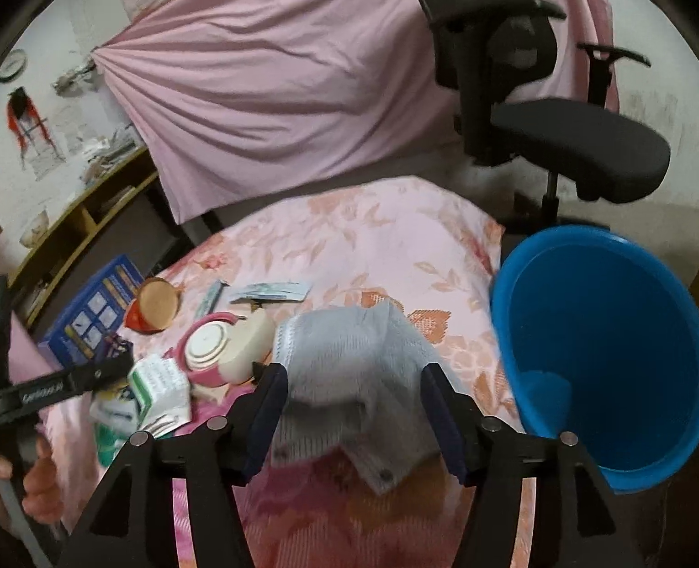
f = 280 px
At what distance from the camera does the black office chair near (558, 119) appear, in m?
It's roughly 0.344 metres from the lens.

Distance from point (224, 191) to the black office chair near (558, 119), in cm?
~116.7 centimetres

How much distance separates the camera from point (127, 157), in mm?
That's 776 millimetres.

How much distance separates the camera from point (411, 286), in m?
The camera is 0.179 metres from point (411, 286).

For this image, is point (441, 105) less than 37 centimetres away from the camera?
No

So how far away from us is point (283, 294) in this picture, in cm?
Its depth is about 21.5 centimetres.

